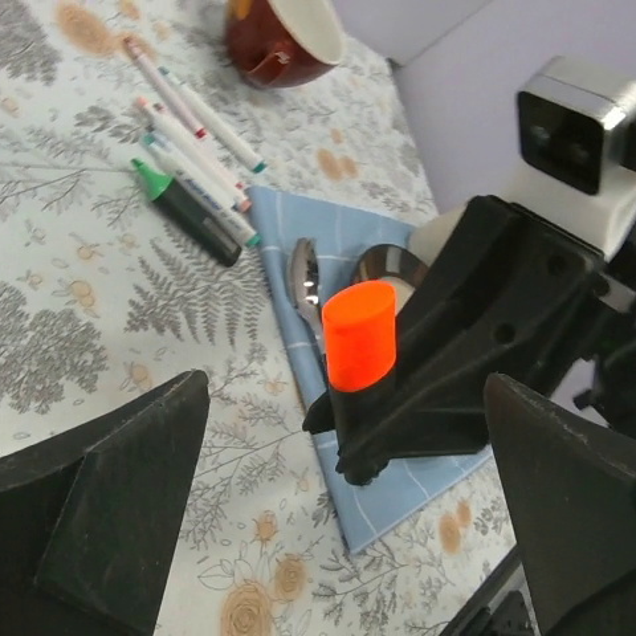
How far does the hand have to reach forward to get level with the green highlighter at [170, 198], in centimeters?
21.2 cm

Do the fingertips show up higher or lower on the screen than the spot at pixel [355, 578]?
higher

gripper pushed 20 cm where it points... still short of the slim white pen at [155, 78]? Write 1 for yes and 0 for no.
1

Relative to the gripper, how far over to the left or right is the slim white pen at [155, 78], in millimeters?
left: 150 mm

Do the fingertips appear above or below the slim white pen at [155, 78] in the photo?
below

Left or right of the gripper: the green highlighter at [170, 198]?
left

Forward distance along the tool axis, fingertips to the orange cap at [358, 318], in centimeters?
2.1 cm

